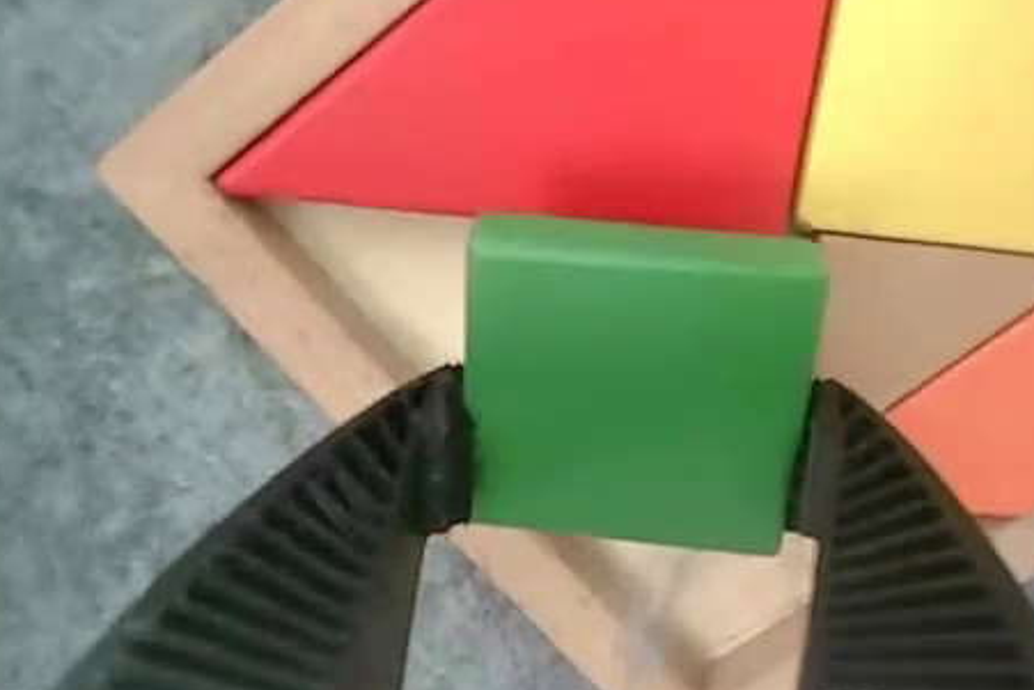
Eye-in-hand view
How wide is the green square, so I know how far to open the claw?

3.7cm

How far is the green square from me, looking through this camera?

11.4cm

what's the real distance the yellow triangle at (1025, 95) to the red triangle at (613, 65)

4.8cm

Depth of the wooden tray from the viewer?

13.5cm

what is distance of the red triangle at (613, 65) to the camera

12.1cm

